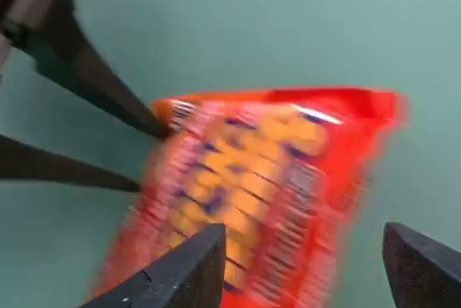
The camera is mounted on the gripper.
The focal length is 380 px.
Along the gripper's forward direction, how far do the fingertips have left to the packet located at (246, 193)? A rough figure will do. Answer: about 4 centimetres
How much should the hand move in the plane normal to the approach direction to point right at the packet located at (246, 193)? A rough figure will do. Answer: left: 2 centimetres, then up: 0 centimetres
